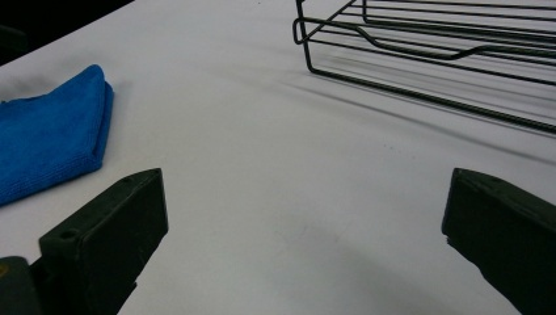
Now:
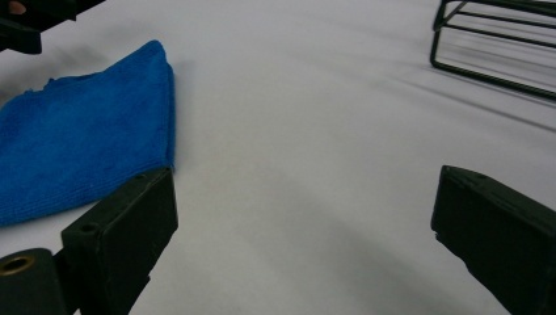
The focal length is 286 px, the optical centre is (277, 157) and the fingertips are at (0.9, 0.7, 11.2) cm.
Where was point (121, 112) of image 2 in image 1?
[62, 123]
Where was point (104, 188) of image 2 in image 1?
[38, 181]
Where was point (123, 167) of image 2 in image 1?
[55, 162]
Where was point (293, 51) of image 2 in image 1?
[210, 68]
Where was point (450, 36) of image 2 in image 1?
[326, 49]
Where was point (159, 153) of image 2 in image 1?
[85, 150]
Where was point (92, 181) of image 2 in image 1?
[28, 176]
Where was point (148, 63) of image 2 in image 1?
[89, 83]
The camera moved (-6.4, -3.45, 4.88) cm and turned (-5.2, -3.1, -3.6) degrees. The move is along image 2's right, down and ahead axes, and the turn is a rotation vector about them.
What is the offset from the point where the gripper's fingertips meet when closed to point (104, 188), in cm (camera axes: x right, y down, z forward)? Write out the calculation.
Match in image 1: (38, 181)
Lens distortion: small
Corrected for the turn = (38, 181) rotated by (5.2, 3.1, 3.6) degrees = (63, 141)
Disparity in y = 141 − 188 = -47 px
Pixels from centre = 141 − 157 = -16 px
Depth = (focal length × move down − pixels from centre × move ahead) ÷ disparity = (286 × (-3.45) − (-16) × 4.88) ÷ (-47) = (-986.7 − (-78.08)) ÷ (-47) = -908.62 ÷ (-47) = 19.3 cm
Right of the camera = (x − centre x) × depth ÷ focal length = (104 − 277) × 19.3 ÷ 286 = -11.7 cm
Down from the camera = (y − centre y) × depth ÷ focal length = (188 − 157) × 19.3 ÷ 286 = 2.1 cm
From the fingertips = (right, down, depth) − fingertips = (-11.7, 2.1, 19.3) − (0.9, 0.7, 11.2) = (-12.6, 1.4, 8.1) cm
Between the fingers? no
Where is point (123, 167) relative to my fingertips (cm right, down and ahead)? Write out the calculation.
Match in image 1: (55, 162)
Lens distortion: small
Corrected for the turn = (55, 162) rotated by (5.2, 3.1, 3.6) degrees = (79, 123)
Disparity in x = 79 − 123 = -44 px
Pixels from centre = 79 − 277 = -198 px
Depth = (focal length × move right − pixels from centre × move ahead) ÷ disparity = (286 × (-6.4) − (-198) × 4.88) ÷ (-44) = (-1830.4 − (-966.24)) ÷ (-44) = -864.16 ÷ (-44) = 19.6 cm
Right of the camera = (x − centre x) × depth ÷ focal length = (123 − 277) × 19.6 ÷ 286 = -10.6 cm
Down from the camera = (y − centre y) × depth ÷ focal length = (167 − 157) × 19.6 ÷ 286 = 0.7 cm
From the fingertips = (right, down, depth) − fingertips = (-10.6, 0.7, 19.6) − (0.9, 0.7, 11.2) = (-11.5, 0.0, 8.4) cm
Between the fingers? no
